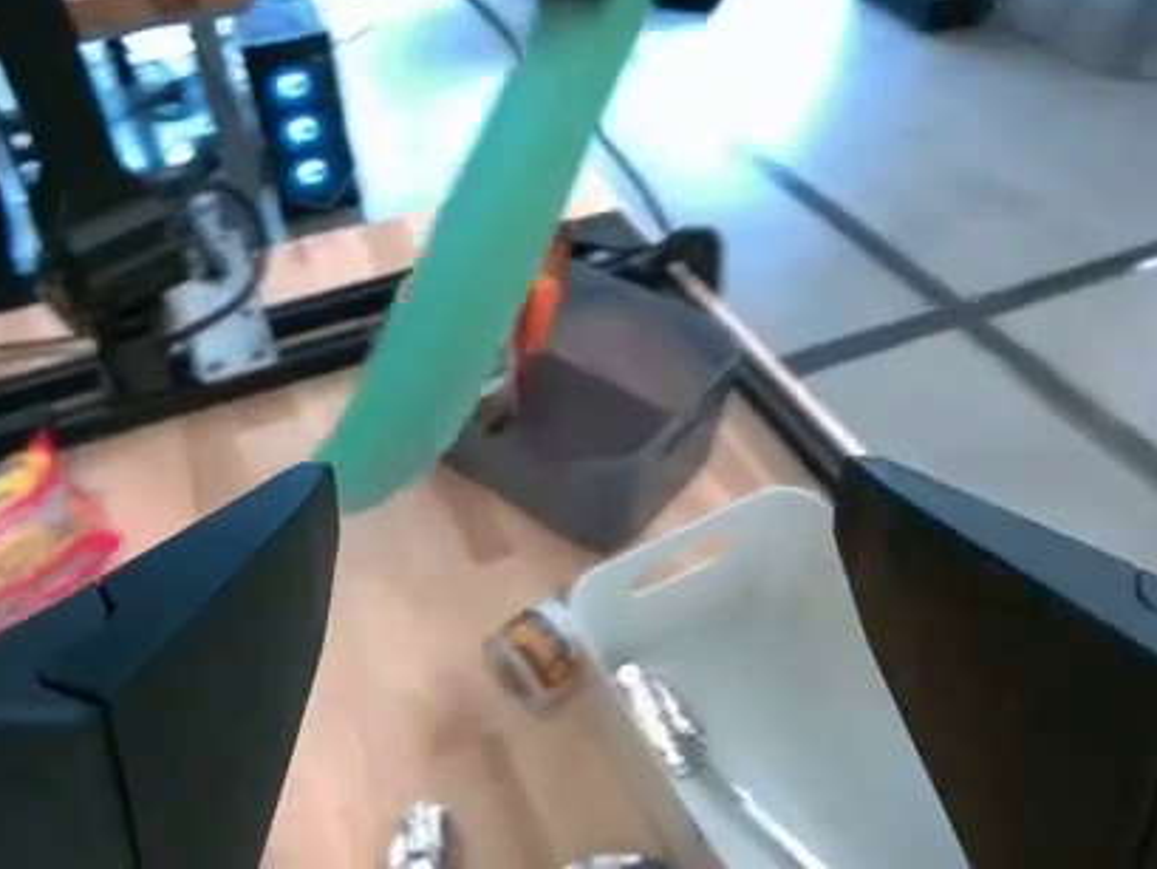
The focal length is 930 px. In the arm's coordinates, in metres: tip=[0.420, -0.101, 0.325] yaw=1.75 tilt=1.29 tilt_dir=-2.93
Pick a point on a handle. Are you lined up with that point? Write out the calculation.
Handle: at (502, 219)
Where the gripper would land if lowered vertically: below the picture
Offset right in the picture ~ -0.011 m
Offset up in the picture ~ 0.025 m
Picture right, in the arm's axes = (cos(yaw), sin(yaw)) = (cos(1.75), sin(1.75)) = (-0.178, 0.984)
Picture up, in the arm's axes = (-sin(yaw), cos(yaw)) = (-0.984, -0.178)
Move = offset right * picture right + offset up * picture up = -0.011 * (-0.178, 0.984) + 0.025 * (-0.984, -0.178) = (-0.023, -0.015) m
New position = tip + move = (0.420, -0.101) + (-0.023, -0.015) = (0.397, -0.116) m
Length of the move = sqrt((-0.023)**2 + (-0.015)**2) = 0.027 m
Lined up (within 0.02 m)? 0.027 >= 0.02, so no
